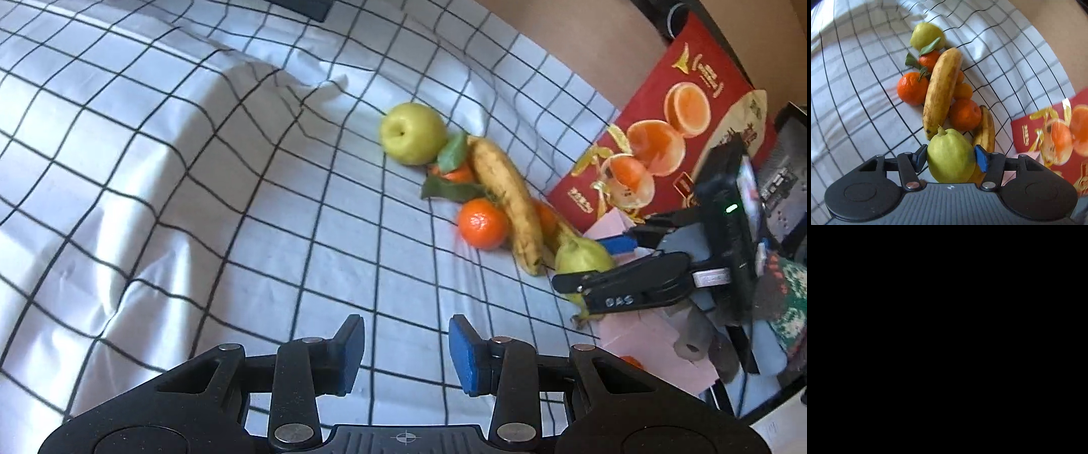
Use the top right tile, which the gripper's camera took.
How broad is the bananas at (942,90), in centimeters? around 3.4 centimeters
